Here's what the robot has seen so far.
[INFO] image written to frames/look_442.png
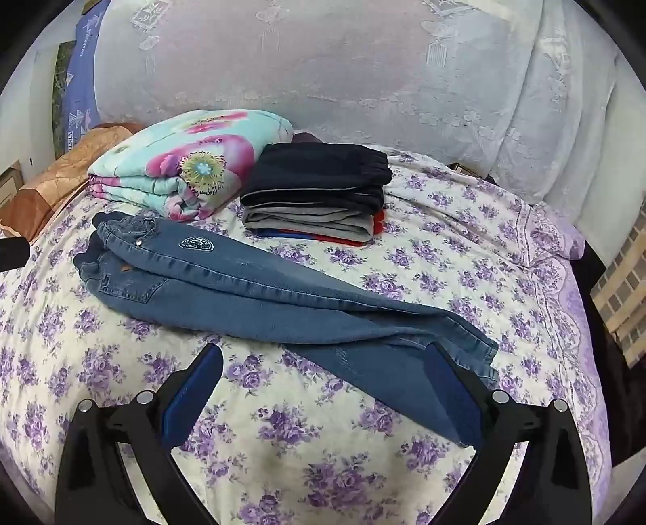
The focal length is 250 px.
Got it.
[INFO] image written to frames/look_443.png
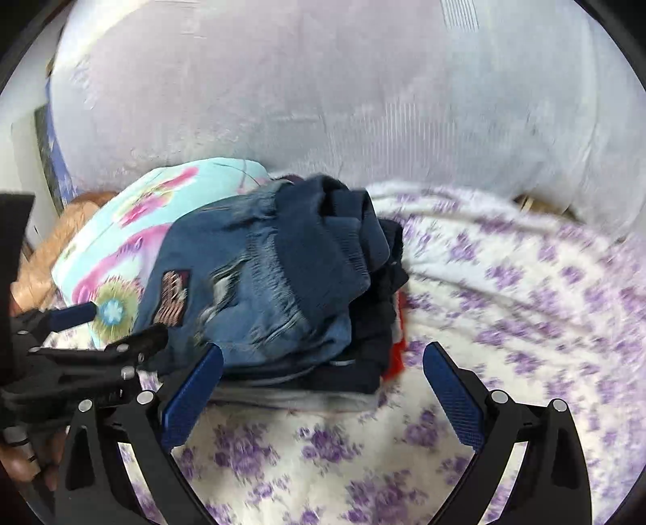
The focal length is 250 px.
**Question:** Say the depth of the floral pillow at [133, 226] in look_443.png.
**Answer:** 30.4cm

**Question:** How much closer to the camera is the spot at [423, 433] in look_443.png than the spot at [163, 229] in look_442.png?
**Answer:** 11.4cm

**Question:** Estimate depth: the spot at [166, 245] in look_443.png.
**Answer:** 22.4cm

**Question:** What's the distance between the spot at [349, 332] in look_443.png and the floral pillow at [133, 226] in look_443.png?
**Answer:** 36.8cm

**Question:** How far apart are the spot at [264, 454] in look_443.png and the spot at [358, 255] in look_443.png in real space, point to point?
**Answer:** 22.0cm

